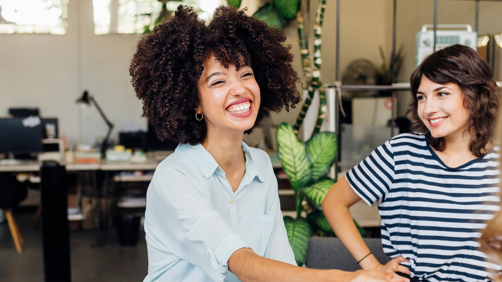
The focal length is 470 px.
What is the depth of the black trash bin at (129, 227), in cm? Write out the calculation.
Endpoints: (128, 213), (128, 245)
True span ≈ 31.2 cm
Span in pixels = 245 - 213 = 32 px
Distance from the camera = focal length × true span / span in pixels = 470 × 31.2 / 32 = 458.2 cm
